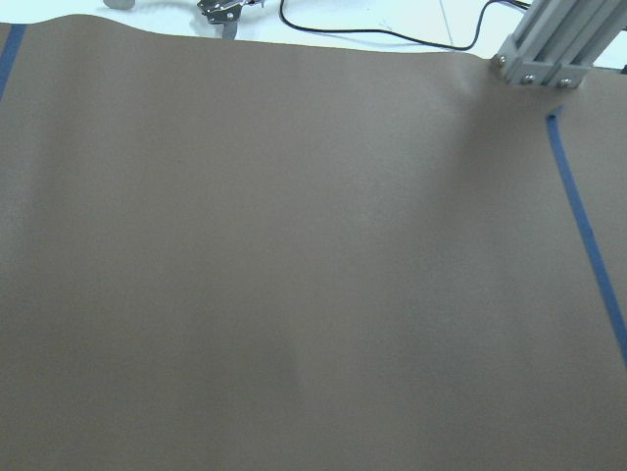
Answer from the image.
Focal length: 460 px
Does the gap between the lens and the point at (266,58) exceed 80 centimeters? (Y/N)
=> N
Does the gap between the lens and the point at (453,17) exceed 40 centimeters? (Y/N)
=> Y
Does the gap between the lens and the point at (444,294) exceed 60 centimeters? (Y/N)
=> N
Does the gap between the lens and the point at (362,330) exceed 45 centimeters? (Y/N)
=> N
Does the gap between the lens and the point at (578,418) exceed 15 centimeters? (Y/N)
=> Y
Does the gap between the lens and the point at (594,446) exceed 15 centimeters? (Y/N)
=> Y
